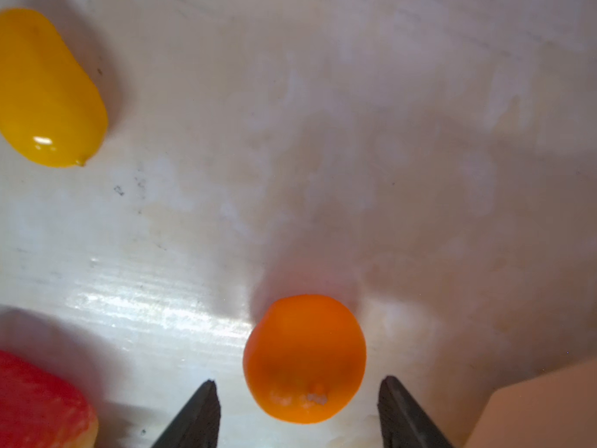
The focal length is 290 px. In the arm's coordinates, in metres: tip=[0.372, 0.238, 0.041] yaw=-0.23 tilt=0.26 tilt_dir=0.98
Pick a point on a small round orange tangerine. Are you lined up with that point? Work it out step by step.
Small round orange tangerine: at (306, 342)
Where the gripper would land: (302, 398)
Offset right in the image ≈ 0.001 m
Offset up in the image ≈ 0.016 m
Image right, in the arm's axes = (cos(yaw), sin(yaw)) = (cos(-0.23), sin(-0.23)) = (0.974, -0.228)
Image up, in the arm's axes = (-sin(yaw), cos(yaw)) = (0.228, 0.974)
Move = offset right * image right + offset up * image up = 0.001 * (0.974, -0.228) + 0.016 * (0.228, 0.974) = (0.005, 0.015) m
New position = tip + move = (0.372, 0.238) + (0.005, 0.015) = (0.377, 0.253) m
Distance to move = sqrt(0.005^2 + 0.015^2) = 0.016 m
Lined up (within 0.02 m)? 0.016 < 0.02, so yes
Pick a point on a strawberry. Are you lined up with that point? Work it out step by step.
Strawberry: at (14, 418)
Where the gripper would land: (302, 398)
Offset right in the image ≈ -0.093 m
Offset up in the image ≈ -0.006 m
Image right, in the arm's axes = (cos(yaw), sin(yaw)) = (cos(-0.23), sin(-0.23)) = (0.974, -0.228)
Image up, in the arm's axes = (-sin(yaw), cos(yaw)) = (0.228, 0.974)
Move = offset right * image right + offset up * image up = -0.093 * (0.974, -0.228) + (-0.006) * (0.228, 0.974) = (-0.092, 0.015) m
New position = tip + move = (0.372, 0.238) + (-0.092, 0.015) = (0.280, 0.253) m
Distance to move = sqrt((-0.092)^2 + 0.015^2) = 0.093 m
Lined up (within 0.02 m)? 0.093 >= 0.02, so no
